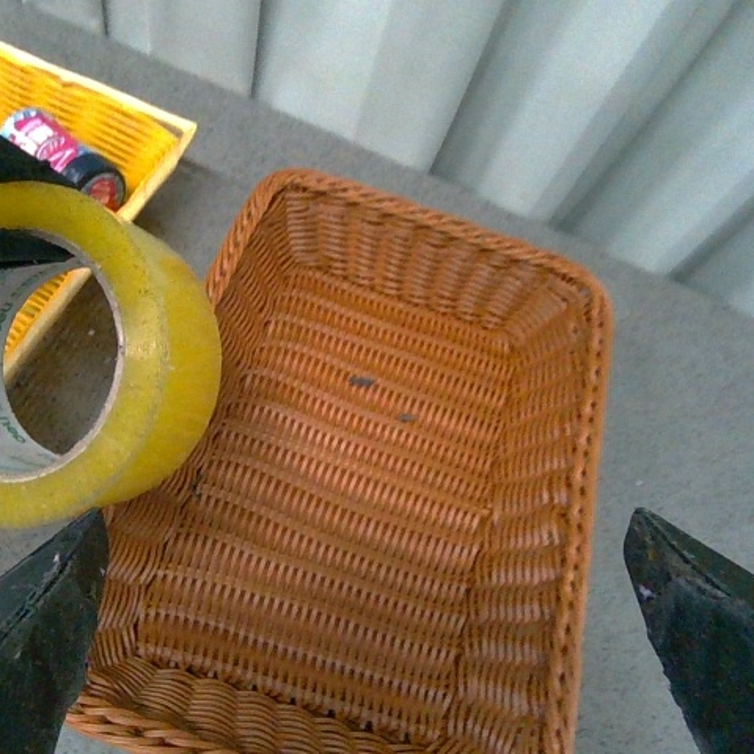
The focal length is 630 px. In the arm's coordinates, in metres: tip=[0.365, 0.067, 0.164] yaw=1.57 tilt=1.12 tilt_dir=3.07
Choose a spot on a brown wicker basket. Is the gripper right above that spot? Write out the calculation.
Brown wicker basket: pixel (354, 577)
Going straight down, the gripper lands at: (241, 704)
Offset right in the image ≈ 0.059 m
Offset up in the image ≈ 0.066 m
Image right, in the arm's axes = (cos(yaw), sin(yaw)) = (cos(1.57), sin(1.57)) = (0.001, 1.000)
Image up, in the arm's axes = (-sin(yaw), cos(yaw)) = (-1.000, 0.001)
Move = offset right × image right + offset up × image up = 0.059 × (0.001, 1.000) + 0.066 × (-1.000, 0.001) = (-0.066, 0.059) m
New position = tip + move = (0.365, 0.067) + (-0.066, 0.059) = (0.299, 0.126) m
Length of the move = √((-0.066)² + 0.059²) = 0.089 m
Lined up (within 0.02 m)? 0.089 ≥ 0.02, so no
